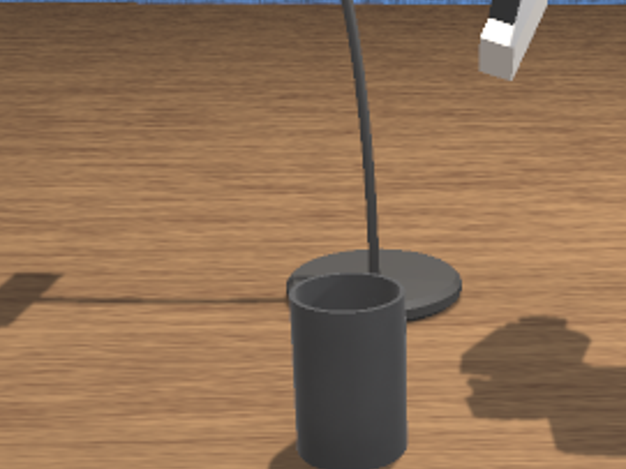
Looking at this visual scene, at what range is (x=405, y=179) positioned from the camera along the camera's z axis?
4.177 ft

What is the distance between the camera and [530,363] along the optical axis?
2.546 feet

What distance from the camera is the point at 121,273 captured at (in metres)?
1.00

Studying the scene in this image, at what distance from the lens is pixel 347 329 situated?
24.30 inches

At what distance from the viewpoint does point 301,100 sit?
1.73 m
